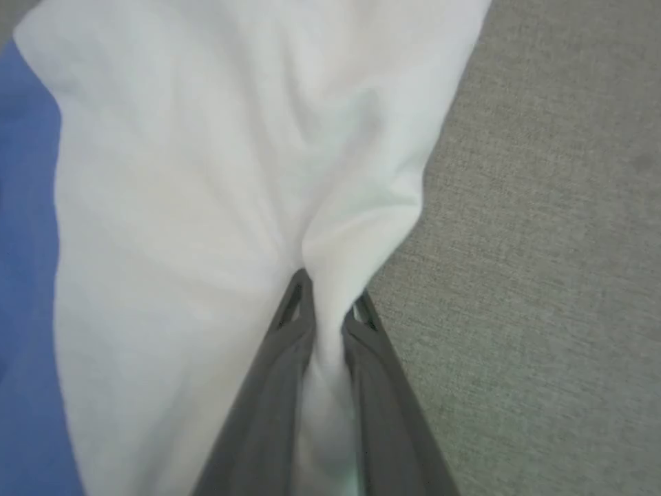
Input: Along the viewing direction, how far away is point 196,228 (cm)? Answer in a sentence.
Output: The depth is 14.0 cm.
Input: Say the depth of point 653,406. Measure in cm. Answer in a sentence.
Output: I'd estimate 11.1 cm.
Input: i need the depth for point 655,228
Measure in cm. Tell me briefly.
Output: Around 12.3 cm.
